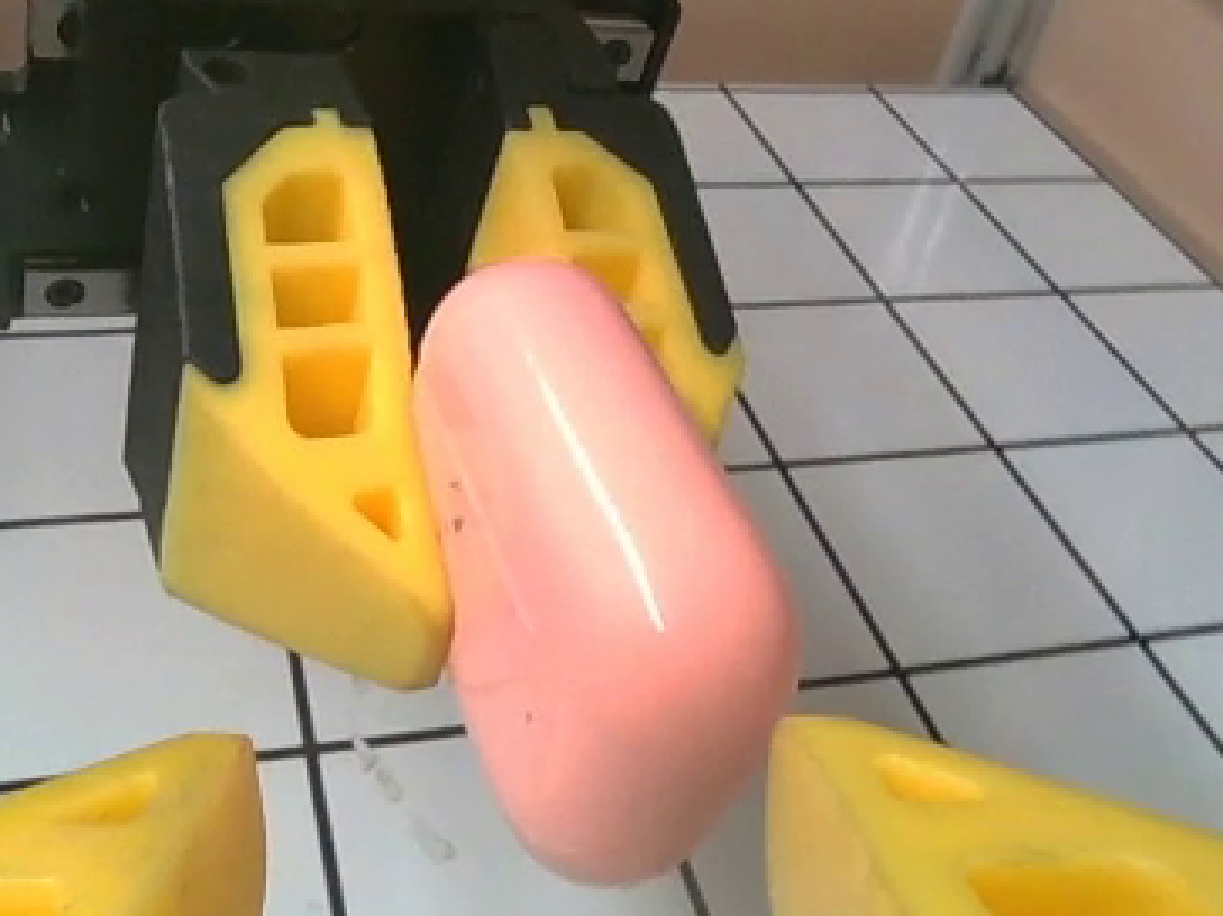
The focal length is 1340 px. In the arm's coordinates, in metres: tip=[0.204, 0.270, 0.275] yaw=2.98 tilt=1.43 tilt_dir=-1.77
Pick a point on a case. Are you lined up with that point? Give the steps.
Case: at (601, 560)
Going straight down, the gripper lands: below the picture
Offset right in the picture ~ 0.008 m
Offset up in the picture ~ 0.025 m
Picture right, in the arm's axes = (cos(yaw), sin(yaw)) = (cos(2.98), sin(2.98)) = (-0.987, 0.161)
Picture up, in the arm's axes = (-sin(yaw), cos(yaw)) = (-0.161, -0.987)
Move = offset right * picture right + offset up * picture up = 0.008 * (-0.987, 0.161) + 0.025 * (-0.161, -0.987) = (-0.012, -0.023) m
Goal = tip + move = (0.204, 0.270) + (-0.012, -0.023) = (0.192, 0.247) m
Length of the move = sqrt((-0.012)**2 + (-0.023)**2) = 0.026 m
Lined up (within 0.02 m)? 0.026 >= 0.02, so no
